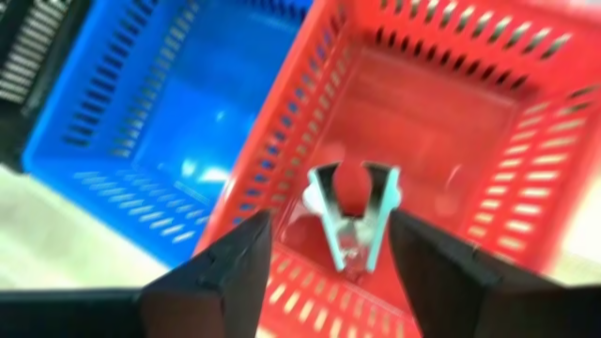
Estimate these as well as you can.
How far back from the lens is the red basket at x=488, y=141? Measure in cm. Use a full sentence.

The distance between the lens and the red basket at x=488, y=141 is 15 cm.

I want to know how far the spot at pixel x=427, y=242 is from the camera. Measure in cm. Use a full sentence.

Along the camera's viewing axis, the spot at pixel x=427, y=242 is 8 cm out.

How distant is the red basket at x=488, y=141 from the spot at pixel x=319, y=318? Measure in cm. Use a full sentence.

The straight-line distance between the spot at pixel x=319, y=318 and the red basket at x=488, y=141 is 12 cm.

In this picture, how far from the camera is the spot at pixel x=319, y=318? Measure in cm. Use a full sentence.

The spot at pixel x=319, y=318 appears at a camera distance of 12 cm.

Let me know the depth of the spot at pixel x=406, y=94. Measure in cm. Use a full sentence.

The z-distance from the camera to the spot at pixel x=406, y=94 is 16 cm.

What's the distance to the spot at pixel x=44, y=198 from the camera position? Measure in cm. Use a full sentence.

The spot at pixel x=44, y=198 lies at roughly 22 cm from the camera.

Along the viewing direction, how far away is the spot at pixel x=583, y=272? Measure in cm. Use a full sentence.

In camera coordinates, the spot at pixel x=583, y=272 has a depth of 14 cm.

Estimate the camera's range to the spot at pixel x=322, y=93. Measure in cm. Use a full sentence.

In this image, the depth of the spot at pixel x=322, y=93 is roughly 15 cm.

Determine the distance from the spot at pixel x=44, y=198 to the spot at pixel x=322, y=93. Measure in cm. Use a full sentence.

The distance separating the spot at pixel x=44, y=198 and the spot at pixel x=322, y=93 is roughly 22 cm.

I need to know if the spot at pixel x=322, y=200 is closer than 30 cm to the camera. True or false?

true

